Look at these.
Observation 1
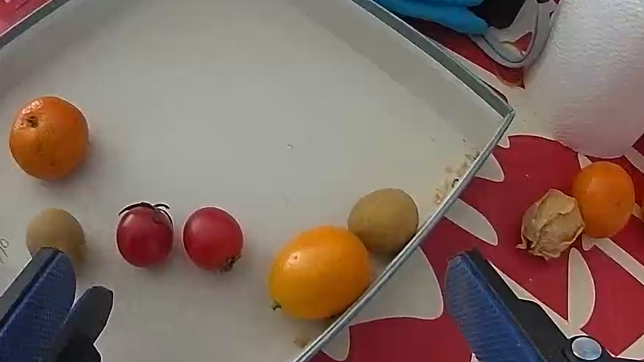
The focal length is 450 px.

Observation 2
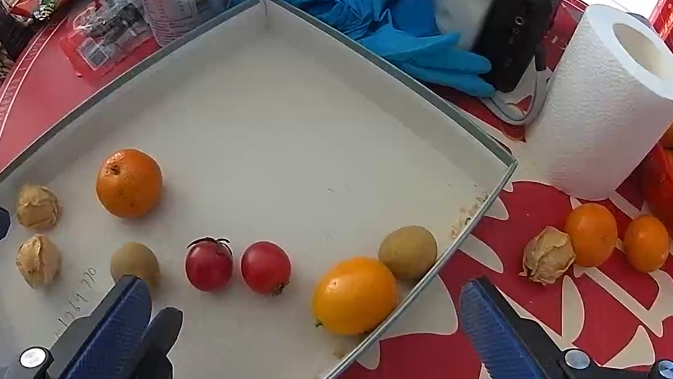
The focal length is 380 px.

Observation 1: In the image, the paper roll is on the right.
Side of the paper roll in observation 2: right.
